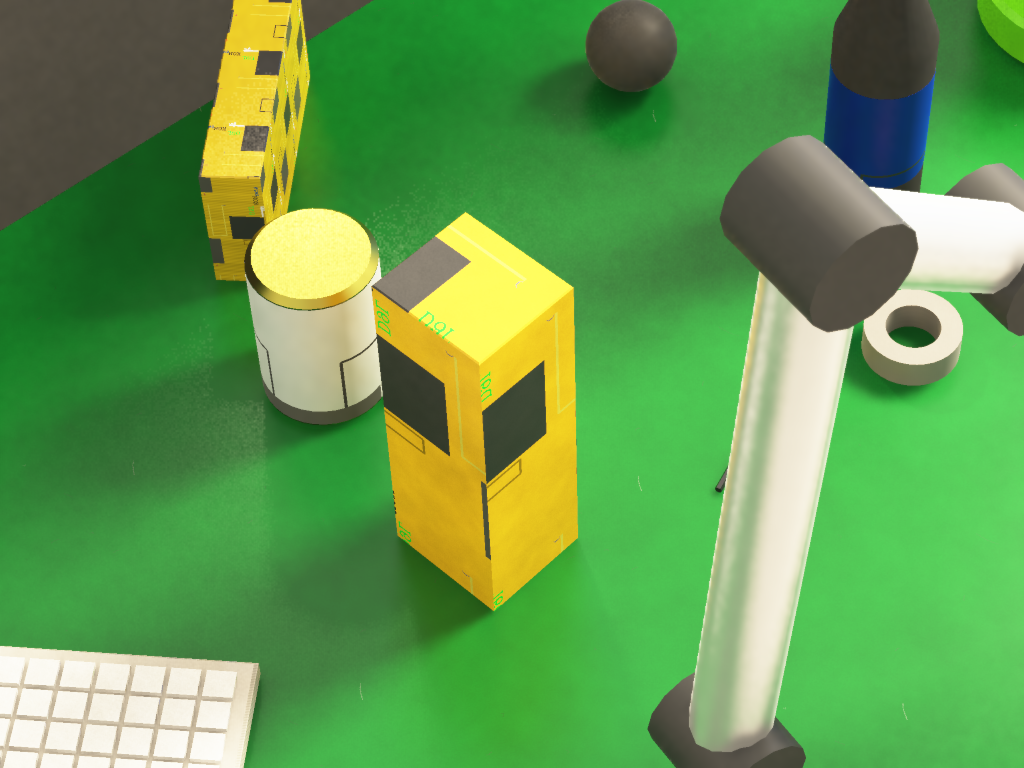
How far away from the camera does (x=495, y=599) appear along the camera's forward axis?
147.0 cm

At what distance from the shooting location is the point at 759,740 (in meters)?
1.272

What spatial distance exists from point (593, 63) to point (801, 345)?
66.3cm

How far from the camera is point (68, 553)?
1.510 metres

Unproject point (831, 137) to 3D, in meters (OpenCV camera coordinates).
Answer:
(0.187, -0.144, 1.600)

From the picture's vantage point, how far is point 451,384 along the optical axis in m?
1.347

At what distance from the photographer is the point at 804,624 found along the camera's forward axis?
1466mm

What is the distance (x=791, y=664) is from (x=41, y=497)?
430mm

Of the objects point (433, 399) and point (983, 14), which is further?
point (983, 14)

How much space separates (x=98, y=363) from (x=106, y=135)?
1.507 ft

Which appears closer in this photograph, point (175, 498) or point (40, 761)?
point (40, 761)

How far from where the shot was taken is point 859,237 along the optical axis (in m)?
1.008

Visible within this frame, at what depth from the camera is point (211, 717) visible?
1.421 m

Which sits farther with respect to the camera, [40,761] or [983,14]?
[983,14]

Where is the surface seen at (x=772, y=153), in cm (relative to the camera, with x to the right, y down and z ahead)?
(9.9, -8.7, 103.5)

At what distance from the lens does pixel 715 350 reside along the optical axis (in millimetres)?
1587

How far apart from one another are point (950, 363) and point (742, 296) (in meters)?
0.131
